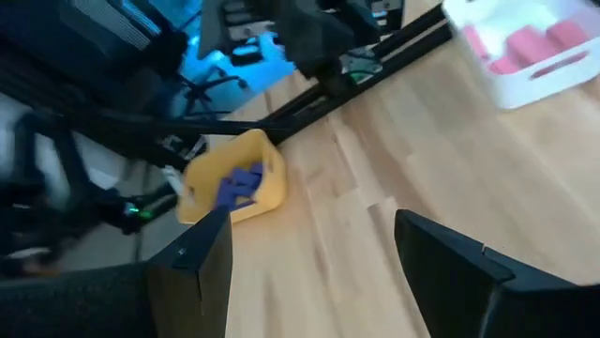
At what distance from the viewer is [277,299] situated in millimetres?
473

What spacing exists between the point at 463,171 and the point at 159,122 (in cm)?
49.7

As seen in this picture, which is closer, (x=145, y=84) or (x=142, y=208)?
(x=142, y=208)

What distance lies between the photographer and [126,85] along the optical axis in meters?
2.080

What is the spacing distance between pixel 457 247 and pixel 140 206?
84.6 cm

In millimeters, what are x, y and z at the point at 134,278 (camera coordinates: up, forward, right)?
(-15, 40, -23)

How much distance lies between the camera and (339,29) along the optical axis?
8.81 inches

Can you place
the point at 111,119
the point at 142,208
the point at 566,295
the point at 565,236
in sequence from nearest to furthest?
the point at 566,295 → the point at 565,236 → the point at 111,119 → the point at 142,208

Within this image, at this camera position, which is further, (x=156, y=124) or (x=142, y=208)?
(x=142, y=208)

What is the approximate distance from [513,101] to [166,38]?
101.66 inches

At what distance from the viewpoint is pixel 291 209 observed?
53.9 cm

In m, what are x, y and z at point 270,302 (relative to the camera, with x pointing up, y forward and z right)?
(-0.209, 0.477, -0.056)

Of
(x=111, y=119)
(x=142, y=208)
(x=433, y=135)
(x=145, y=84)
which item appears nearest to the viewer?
(x=433, y=135)

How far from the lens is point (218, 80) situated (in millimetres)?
2567

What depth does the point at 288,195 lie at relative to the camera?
21.96 inches

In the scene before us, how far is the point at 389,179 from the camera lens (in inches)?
18.32

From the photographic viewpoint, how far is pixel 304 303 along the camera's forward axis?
0.446 meters

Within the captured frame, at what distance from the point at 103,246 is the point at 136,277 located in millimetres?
3060

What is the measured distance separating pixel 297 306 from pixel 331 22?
1.264ft

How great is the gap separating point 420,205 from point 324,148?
20.7 cm

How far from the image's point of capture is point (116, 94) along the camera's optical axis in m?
2.102

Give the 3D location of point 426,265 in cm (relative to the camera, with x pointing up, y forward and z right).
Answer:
(-2.7, 8.7, 3.4)
